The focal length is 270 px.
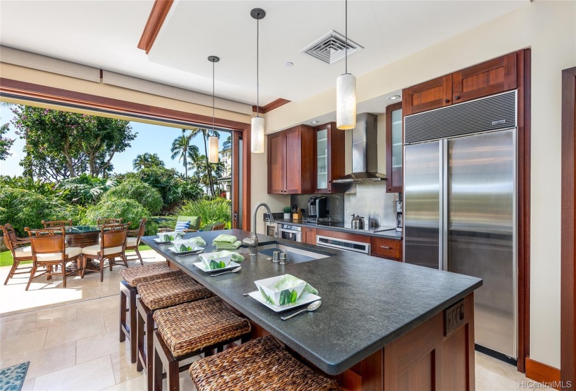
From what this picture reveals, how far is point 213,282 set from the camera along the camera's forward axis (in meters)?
1.36

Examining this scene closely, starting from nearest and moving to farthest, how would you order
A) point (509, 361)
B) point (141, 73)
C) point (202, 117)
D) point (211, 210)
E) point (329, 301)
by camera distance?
point (329, 301)
point (509, 361)
point (141, 73)
point (202, 117)
point (211, 210)

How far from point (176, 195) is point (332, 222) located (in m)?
5.15

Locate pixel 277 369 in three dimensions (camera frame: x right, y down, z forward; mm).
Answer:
(-39, 656, 1030)

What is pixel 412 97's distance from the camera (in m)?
2.80

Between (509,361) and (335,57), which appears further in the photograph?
(335,57)

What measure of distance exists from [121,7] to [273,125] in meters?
2.78

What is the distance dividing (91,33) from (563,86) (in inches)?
155

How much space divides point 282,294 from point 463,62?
100 inches

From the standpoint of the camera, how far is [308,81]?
3.36m

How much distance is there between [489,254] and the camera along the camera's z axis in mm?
2197

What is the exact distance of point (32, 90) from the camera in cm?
310

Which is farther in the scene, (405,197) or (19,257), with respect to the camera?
(19,257)

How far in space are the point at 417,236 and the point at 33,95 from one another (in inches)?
178

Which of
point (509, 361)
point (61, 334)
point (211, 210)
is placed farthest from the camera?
point (211, 210)

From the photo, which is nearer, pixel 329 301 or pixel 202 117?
pixel 329 301

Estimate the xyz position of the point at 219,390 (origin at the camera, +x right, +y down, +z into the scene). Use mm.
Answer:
(-233, 665, 931)

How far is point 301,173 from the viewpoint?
4.34 m

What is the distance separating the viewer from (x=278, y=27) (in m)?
2.26

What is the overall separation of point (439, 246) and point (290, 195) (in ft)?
10.4

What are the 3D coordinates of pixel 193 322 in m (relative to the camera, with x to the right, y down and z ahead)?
(-0.48, 0.65, 1.41)

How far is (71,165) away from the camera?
660 centimetres

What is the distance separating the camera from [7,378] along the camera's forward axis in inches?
77.9
